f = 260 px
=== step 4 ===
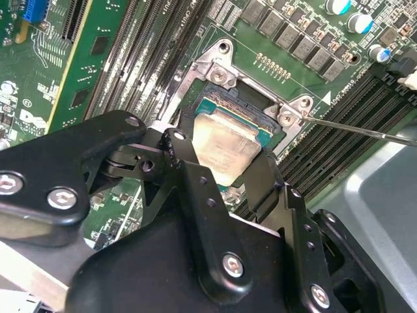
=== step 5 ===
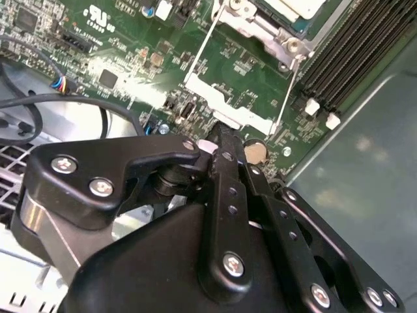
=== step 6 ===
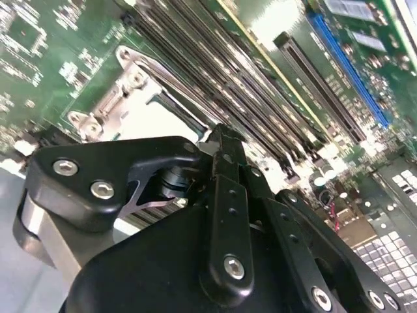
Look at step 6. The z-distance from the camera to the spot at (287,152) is 186 mm.
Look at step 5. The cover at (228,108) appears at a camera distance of 196 mm.
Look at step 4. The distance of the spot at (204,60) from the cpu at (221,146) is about 47 mm.
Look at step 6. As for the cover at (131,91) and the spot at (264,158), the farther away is the spot at (264,158).
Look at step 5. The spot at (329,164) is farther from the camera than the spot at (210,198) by 103 mm.
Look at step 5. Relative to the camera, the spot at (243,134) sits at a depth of 205 mm.
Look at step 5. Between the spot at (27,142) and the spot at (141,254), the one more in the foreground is the spot at (141,254).
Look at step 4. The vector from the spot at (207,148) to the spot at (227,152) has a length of 11 mm.
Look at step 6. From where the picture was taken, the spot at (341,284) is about 84 mm away.
